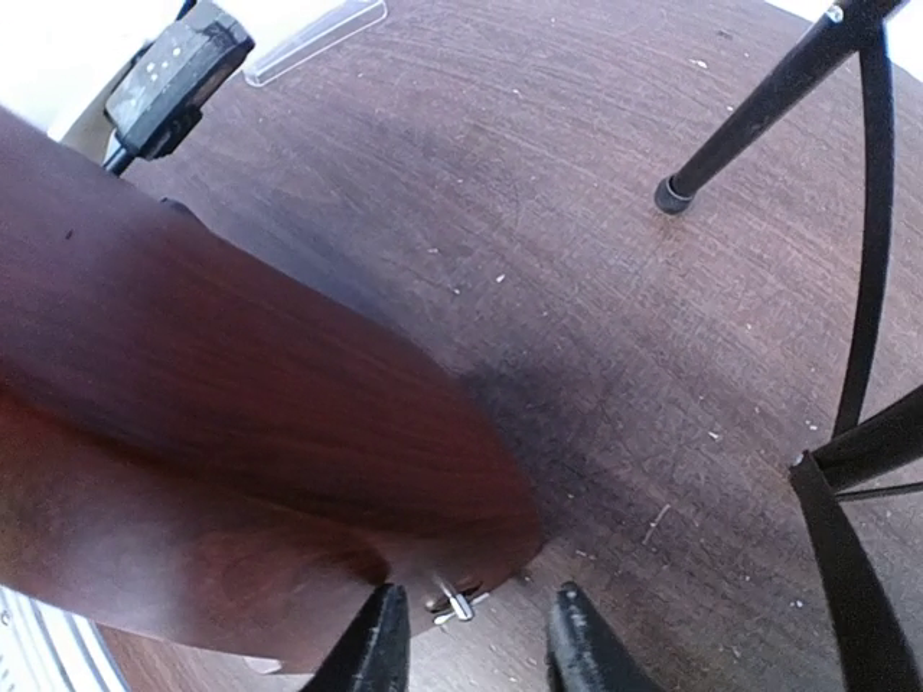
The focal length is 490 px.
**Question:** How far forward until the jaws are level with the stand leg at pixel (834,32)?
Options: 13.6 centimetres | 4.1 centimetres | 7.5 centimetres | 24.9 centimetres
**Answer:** 4.1 centimetres

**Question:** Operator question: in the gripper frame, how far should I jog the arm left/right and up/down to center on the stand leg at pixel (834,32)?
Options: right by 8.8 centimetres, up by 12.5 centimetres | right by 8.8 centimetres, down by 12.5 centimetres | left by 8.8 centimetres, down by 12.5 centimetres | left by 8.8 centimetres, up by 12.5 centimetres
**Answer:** right by 8.8 centimetres, up by 12.5 centimetres

